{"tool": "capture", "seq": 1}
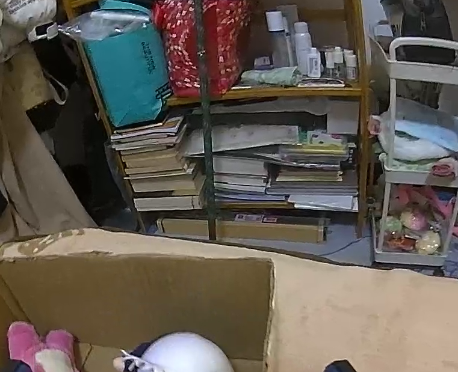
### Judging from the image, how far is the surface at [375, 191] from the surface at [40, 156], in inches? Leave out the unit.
36.6

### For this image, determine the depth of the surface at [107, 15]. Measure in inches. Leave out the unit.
31.3

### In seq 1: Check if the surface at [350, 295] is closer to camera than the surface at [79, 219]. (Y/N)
Y.

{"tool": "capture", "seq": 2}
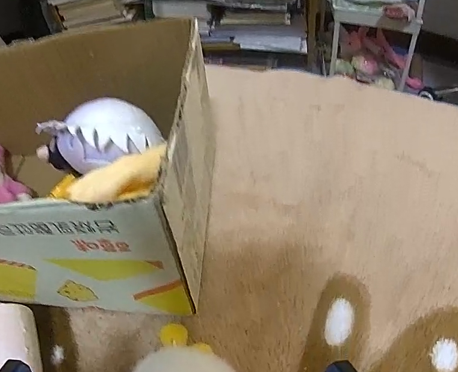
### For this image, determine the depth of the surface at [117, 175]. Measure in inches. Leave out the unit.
6.2

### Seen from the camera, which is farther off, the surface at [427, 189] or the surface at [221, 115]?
surface at [221, 115]

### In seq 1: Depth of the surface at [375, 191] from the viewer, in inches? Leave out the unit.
38.2

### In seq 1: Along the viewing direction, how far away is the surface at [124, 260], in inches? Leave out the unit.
9.5

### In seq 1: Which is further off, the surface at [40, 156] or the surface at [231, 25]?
surface at [40, 156]

